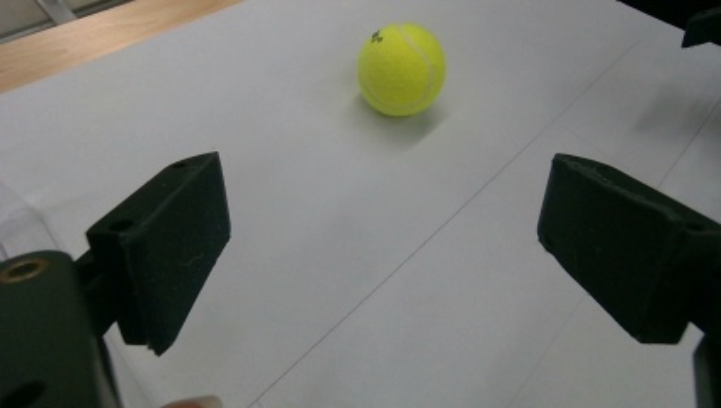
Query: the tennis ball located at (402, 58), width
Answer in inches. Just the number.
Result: 2.4
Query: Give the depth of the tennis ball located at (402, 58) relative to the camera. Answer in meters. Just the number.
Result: 0.248
